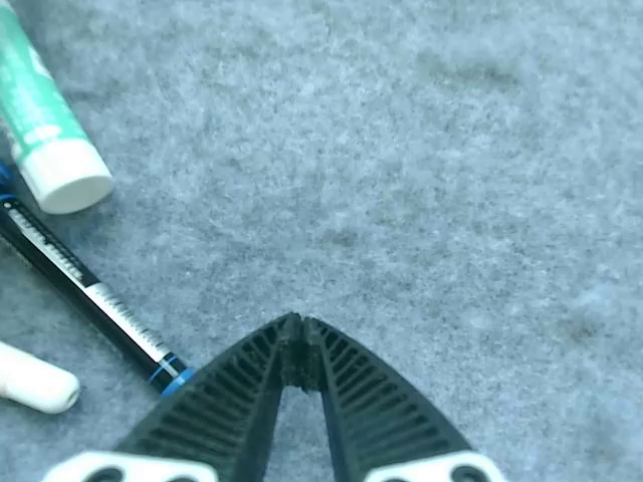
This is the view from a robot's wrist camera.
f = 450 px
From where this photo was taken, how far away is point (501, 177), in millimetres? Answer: Approx. 144 millimetres.
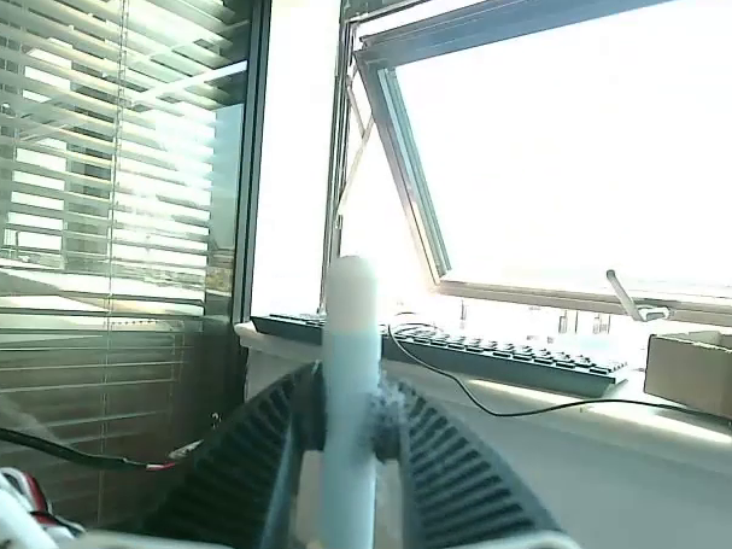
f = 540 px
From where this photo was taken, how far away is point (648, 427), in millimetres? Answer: Approx. 410 millimetres.
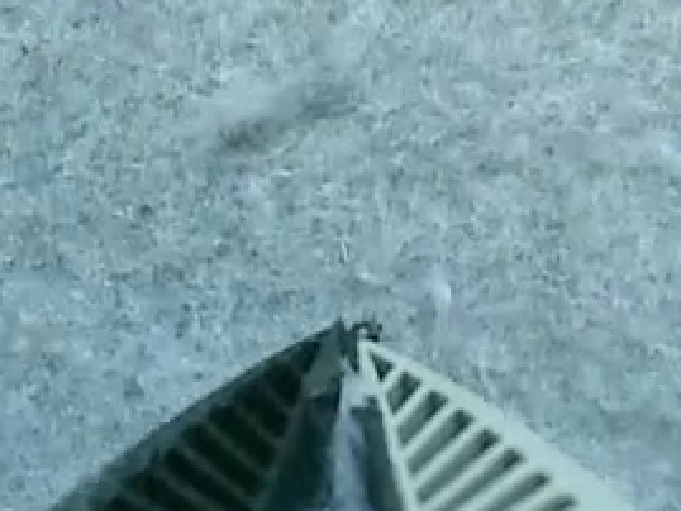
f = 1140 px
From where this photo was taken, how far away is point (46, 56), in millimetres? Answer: Approx. 225 millimetres.
